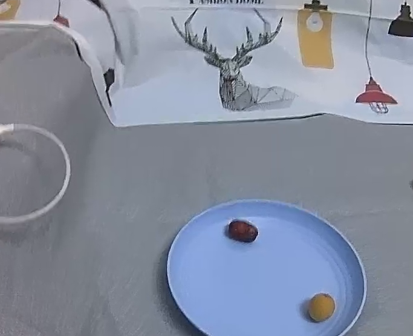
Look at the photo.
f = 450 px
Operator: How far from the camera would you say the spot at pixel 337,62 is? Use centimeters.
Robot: 76.9 cm
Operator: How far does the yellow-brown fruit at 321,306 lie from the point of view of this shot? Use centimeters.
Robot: 40.5 cm
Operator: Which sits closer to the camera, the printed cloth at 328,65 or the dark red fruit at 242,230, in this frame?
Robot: the dark red fruit
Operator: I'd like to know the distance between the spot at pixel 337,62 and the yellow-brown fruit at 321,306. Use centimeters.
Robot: 50.1 cm
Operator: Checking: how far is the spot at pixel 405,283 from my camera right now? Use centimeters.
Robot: 45.0 cm
